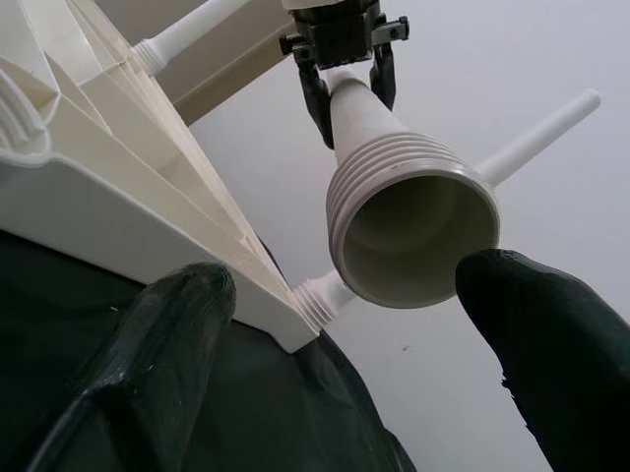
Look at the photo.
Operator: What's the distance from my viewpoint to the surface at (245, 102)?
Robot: 0.82 m.
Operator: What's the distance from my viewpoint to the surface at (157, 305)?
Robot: 0.07 m.
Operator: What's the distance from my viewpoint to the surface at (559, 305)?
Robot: 0.07 m.
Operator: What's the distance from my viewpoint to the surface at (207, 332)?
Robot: 0.08 m.
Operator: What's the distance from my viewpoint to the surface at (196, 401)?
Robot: 0.08 m.
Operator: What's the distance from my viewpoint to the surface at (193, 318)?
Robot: 0.07 m.
